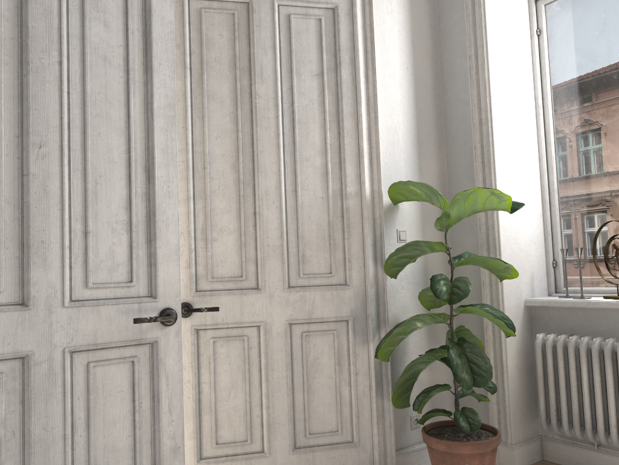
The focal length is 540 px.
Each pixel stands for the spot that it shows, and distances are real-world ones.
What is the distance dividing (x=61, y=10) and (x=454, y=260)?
85.3 inches

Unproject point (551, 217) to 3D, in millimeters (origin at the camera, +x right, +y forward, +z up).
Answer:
(1523, 3373, 126)

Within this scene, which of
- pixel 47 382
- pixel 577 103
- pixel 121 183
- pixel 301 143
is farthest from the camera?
pixel 577 103

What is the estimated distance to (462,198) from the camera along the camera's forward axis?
2.71m

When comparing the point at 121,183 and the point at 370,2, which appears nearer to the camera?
the point at 121,183

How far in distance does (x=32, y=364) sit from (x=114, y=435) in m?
0.45

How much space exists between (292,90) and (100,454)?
2027 mm

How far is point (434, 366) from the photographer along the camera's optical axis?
3242mm

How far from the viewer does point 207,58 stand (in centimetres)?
291

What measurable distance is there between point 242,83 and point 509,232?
1.77m

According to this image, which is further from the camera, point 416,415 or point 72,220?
point 416,415

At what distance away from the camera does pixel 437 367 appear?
3.26m

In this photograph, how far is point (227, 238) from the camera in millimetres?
2860

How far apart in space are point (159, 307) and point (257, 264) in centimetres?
70

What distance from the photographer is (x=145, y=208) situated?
2.32 metres

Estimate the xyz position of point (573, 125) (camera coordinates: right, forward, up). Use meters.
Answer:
(1.62, 3.28, 0.69)

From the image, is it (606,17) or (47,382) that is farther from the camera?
(606,17)

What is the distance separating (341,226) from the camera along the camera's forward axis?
2996 millimetres

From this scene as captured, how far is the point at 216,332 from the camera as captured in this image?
2.81 meters

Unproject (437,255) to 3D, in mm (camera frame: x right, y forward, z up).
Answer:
(794, 3331, -112)

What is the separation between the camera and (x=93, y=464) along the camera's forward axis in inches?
83.3

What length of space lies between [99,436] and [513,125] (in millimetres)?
2801

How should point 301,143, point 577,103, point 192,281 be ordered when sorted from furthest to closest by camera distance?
point 577,103 → point 301,143 → point 192,281
